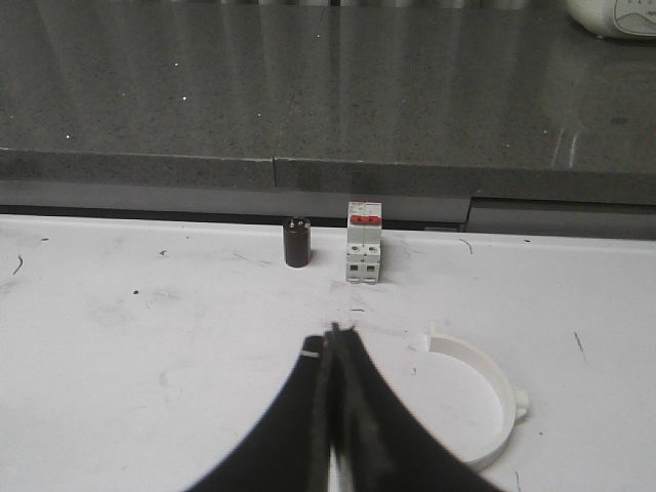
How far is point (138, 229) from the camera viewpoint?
2.028ft

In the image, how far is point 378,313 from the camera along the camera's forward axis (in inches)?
20.07

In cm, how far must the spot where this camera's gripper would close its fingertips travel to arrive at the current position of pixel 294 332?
38.0

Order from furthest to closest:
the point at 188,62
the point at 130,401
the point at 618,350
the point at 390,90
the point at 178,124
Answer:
the point at 188,62, the point at 390,90, the point at 178,124, the point at 618,350, the point at 130,401

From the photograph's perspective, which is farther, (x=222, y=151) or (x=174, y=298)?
(x=222, y=151)

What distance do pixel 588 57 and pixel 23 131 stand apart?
2.684 ft

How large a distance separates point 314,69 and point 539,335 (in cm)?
50.3

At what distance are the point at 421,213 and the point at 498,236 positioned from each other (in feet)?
0.310

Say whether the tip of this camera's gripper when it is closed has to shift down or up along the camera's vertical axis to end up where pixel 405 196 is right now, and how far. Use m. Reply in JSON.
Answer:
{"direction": "up", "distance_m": 0.076}

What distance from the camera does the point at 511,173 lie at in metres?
0.544

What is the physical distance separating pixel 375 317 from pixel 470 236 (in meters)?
0.178

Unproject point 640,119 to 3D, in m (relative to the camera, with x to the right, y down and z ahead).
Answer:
(0.390, -0.142, 0.629)

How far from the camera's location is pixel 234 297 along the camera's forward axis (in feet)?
1.728

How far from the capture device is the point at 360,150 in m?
0.573

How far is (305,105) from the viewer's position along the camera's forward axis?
0.672m

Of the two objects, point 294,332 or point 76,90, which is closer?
point 294,332

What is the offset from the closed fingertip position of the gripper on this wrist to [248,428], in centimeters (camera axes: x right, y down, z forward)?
(-6.5, 12.6, 29.5)

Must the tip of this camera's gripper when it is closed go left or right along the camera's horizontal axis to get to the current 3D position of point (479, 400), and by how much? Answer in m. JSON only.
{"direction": "right", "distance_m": 0.129}

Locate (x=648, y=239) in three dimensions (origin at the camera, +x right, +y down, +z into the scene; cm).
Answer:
(38.3, 0.6, 60.3)

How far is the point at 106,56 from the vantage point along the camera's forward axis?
0.818 meters

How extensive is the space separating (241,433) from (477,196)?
352 mm

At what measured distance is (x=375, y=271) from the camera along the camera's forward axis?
52.9 cm

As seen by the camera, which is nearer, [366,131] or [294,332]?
[294,332]

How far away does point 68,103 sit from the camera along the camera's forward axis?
0.678 m

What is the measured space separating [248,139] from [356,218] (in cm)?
17.3

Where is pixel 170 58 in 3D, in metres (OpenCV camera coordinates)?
(-0.245, -0.279, 0.808)

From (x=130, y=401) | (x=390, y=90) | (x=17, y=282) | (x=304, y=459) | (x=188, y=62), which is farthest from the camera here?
(x=188, y=62)
